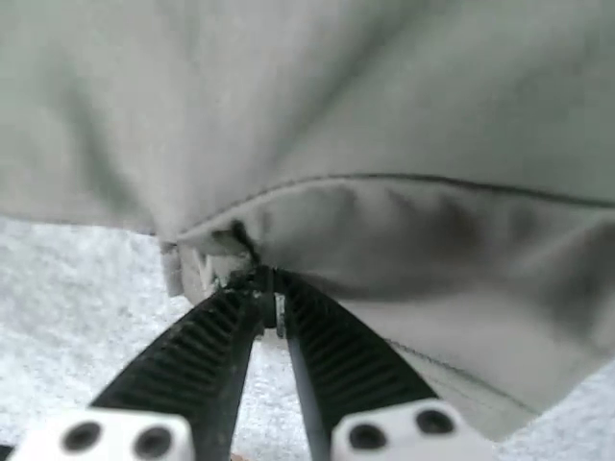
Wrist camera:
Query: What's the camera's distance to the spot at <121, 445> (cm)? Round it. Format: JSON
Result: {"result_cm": 7}
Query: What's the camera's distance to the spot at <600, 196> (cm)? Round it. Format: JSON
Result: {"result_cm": 10}
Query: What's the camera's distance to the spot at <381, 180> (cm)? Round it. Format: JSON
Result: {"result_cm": 10}
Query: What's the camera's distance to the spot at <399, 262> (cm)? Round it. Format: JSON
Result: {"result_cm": 12}
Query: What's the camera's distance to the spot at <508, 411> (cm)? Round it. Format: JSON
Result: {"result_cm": 15}
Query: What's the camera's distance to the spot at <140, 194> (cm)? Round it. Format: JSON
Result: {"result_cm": 11}
